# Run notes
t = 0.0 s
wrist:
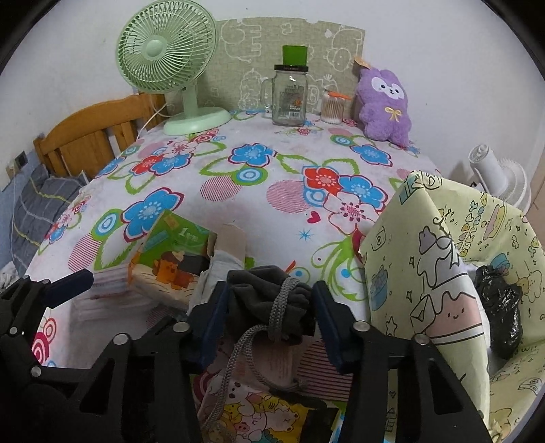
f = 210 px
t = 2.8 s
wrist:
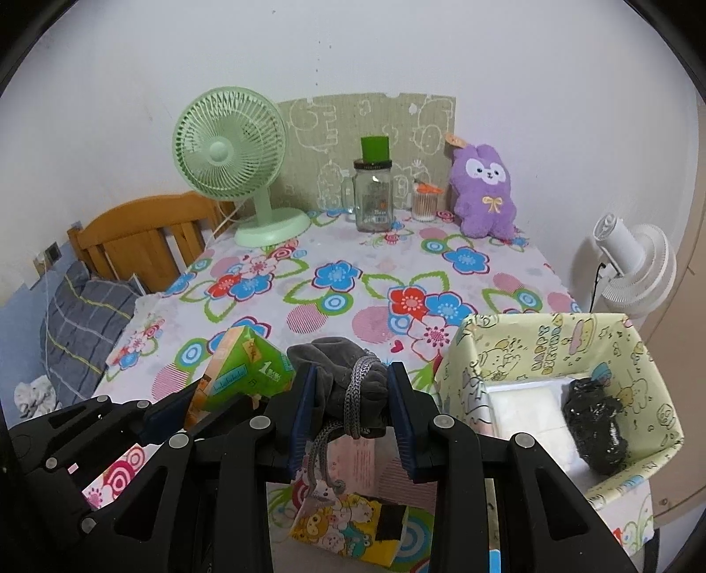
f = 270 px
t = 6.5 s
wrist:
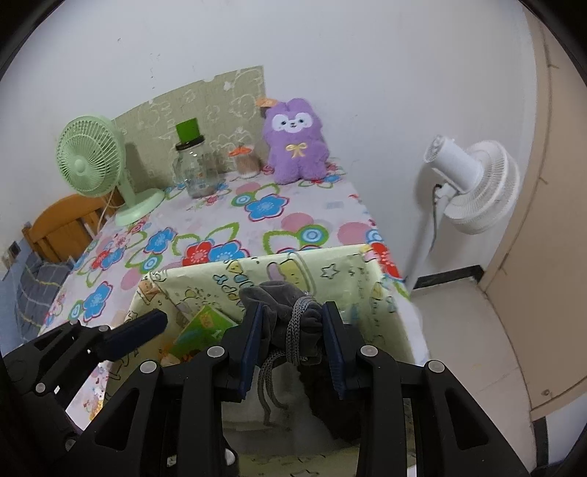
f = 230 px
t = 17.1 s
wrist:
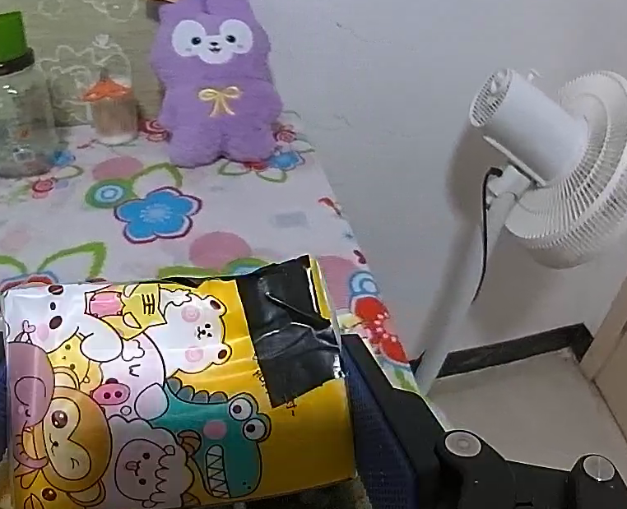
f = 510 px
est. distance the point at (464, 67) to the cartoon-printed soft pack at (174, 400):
73.6 cm.
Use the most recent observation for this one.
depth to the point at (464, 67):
71.2 cm.
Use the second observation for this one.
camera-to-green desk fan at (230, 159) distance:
36.2 cm.
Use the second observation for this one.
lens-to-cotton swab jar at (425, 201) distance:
51.7 cm.
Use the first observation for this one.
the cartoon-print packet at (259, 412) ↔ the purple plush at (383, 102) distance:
53.2 cm.
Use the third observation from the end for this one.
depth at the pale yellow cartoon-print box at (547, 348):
18.8 cm.
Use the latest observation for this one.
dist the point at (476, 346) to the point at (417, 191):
54.8 cm.
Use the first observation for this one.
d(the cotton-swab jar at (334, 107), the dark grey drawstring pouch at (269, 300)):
47.2 cm.
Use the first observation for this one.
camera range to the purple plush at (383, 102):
34.8 cm.
